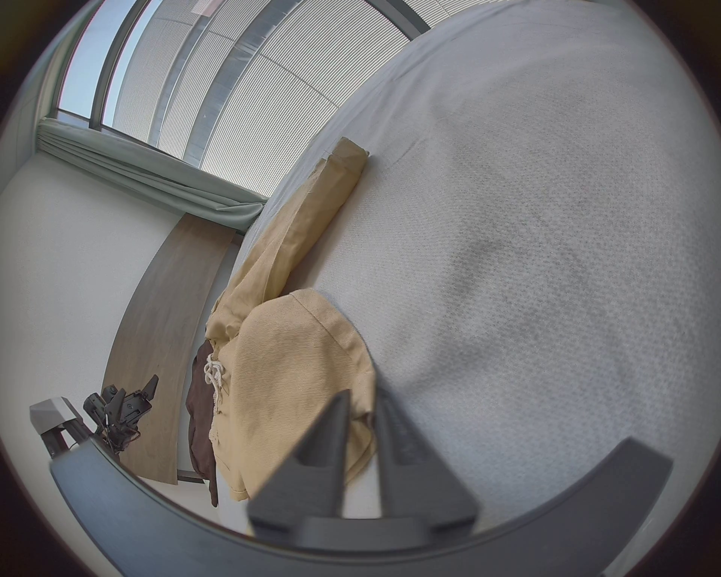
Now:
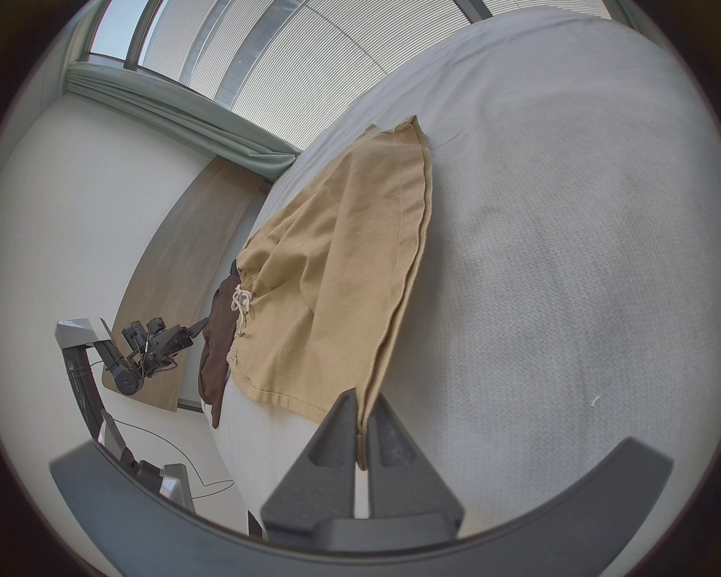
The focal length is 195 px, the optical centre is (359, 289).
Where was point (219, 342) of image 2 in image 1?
[202, 417]
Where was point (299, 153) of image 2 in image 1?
[265, 201]
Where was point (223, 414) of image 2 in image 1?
[219, 494]
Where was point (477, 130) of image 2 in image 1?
[437, 132]
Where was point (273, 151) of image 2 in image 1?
[240, 202]
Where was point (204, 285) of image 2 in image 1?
[185, 350]
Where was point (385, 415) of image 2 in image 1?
on the gripper
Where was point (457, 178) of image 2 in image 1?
[422, 204]
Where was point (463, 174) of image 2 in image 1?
[430, 194]
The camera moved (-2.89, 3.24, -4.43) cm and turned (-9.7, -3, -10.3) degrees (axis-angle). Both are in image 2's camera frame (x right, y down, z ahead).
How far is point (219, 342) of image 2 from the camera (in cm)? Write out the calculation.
In image 1: (202, 417)
Lens distortion: too large to triangulate
Depth by eye ≈ 41.8 cm
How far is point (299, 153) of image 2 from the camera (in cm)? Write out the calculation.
In image 1: (265, 201)
Lens distortion: too large to triangulate
Depth by eye ≈ 106.9 cm
